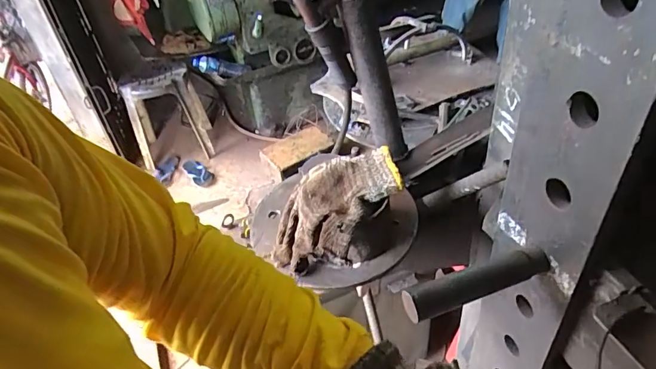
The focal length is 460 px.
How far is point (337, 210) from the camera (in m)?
0.565
